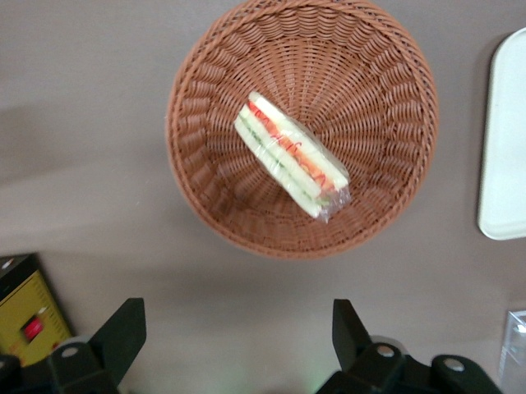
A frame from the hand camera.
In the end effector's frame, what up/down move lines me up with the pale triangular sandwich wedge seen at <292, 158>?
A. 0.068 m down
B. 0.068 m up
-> B.
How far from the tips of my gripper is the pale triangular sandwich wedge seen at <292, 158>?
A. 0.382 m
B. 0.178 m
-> B.
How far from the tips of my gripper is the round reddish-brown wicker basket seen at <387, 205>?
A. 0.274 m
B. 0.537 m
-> A.
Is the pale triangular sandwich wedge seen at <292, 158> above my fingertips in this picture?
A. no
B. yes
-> B.
